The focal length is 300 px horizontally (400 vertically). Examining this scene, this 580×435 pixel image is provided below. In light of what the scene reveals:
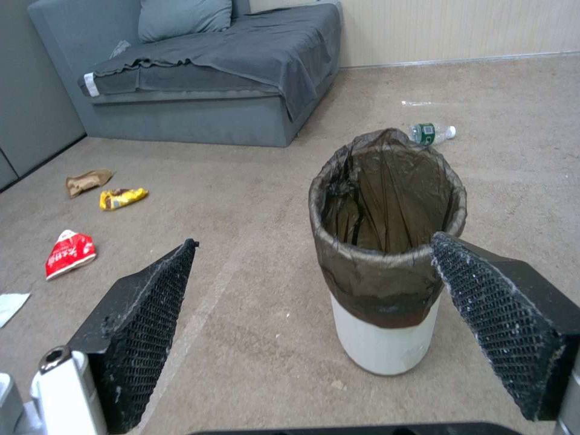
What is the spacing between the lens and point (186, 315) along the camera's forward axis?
657 millimetres

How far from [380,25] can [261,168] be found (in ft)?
2.979

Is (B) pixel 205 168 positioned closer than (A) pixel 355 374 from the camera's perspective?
No

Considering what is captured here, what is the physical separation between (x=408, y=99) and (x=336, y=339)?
95.9 centimetres

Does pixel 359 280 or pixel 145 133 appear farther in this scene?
pixel 145 133

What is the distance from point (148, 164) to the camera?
4.142 feet

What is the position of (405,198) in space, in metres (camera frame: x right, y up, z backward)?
(0.221, 0.034, -0.546)

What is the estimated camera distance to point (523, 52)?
1277 millimetres

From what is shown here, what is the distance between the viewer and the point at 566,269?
550mm

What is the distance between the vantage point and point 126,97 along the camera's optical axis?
52.54 inches

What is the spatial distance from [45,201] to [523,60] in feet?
6.882

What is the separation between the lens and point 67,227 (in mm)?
1053

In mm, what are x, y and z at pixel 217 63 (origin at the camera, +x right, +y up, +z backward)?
(-251, 437, -1075)

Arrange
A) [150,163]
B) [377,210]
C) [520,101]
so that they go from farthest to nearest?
[150,163] → [520,101] → [377,210]

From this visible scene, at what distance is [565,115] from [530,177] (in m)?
0.353

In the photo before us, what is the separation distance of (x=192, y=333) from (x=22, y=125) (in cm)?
147.5

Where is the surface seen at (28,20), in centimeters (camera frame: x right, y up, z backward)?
(-124.3, 73.4, -141.3)

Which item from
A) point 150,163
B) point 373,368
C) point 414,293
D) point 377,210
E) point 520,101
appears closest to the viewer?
point 414,293

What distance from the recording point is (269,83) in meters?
1.022

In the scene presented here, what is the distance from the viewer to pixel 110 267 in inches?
33.49

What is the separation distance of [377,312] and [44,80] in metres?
1.860

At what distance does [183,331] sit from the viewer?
62.8 centimetres

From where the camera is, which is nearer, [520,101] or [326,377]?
[326,377]
